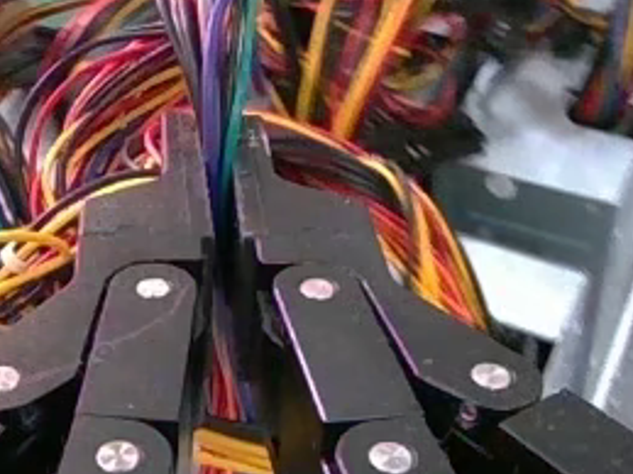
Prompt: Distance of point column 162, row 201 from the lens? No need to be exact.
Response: It's about 5 inches away.

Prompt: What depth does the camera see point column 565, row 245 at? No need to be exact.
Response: Depth: 15 inches.

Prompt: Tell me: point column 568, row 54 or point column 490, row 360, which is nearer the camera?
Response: Should be point column 490, row 360.

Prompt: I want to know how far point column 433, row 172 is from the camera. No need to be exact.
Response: About 15 inches from the camera.

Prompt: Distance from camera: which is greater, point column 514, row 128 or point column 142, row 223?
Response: It's point column 514, row 128.

